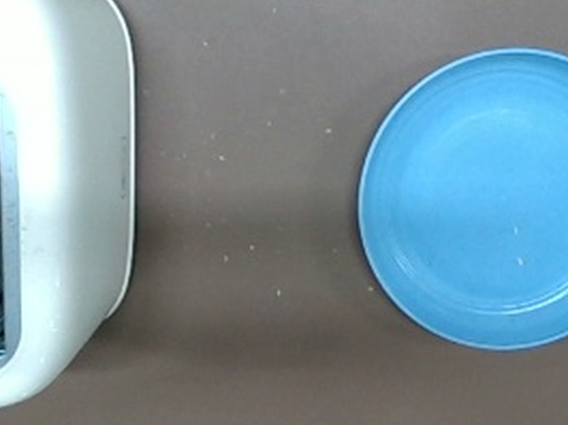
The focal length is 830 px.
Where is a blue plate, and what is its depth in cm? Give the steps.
Location: (513, 199)
Opposite edges: (510, 50), (510, 349)
Apparent span = 349 - 50 = 299 px
True span ≈ 19.9 cm
Depth = focal length * true span / apparent span = 830 * 19.9 / 299 = 55.2 cm
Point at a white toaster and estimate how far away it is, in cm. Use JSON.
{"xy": [48, 178], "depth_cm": 39.0}
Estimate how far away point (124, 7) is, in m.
0.532
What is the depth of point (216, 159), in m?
0.551
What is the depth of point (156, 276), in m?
0.564
